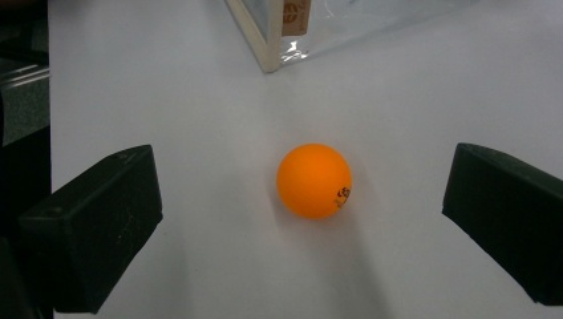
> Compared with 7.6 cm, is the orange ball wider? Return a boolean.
False
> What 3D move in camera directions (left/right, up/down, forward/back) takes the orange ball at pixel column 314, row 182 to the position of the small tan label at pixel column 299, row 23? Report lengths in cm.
left by 0.4; up by 9.7; forward by 4.2
